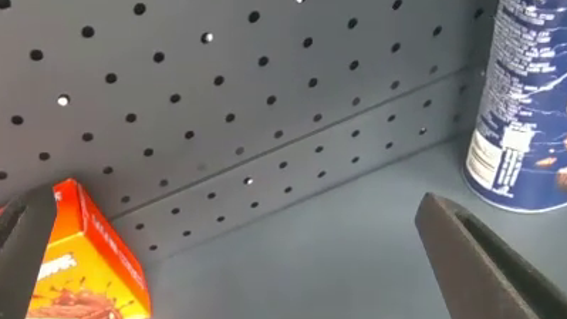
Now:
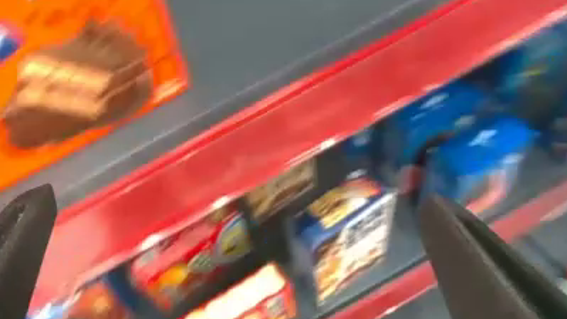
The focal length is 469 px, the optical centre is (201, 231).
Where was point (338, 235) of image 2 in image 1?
out of view
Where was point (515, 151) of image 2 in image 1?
out of view
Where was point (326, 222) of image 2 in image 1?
out of view
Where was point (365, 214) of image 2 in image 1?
out of view
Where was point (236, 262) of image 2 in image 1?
out of view
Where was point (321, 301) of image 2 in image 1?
out of view
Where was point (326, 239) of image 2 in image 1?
out of view
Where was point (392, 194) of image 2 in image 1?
out of view
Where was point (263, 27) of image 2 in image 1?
out of view
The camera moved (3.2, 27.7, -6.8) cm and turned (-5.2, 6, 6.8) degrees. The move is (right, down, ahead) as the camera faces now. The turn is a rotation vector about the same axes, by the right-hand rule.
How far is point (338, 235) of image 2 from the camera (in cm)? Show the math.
Same point in image 1: out of view, so can't triangulate
Depth ≈ 48.3 cm
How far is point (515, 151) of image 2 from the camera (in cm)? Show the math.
Same point in image 1: out of view, so can't triangulate
Depth ≈ 49.4 cm
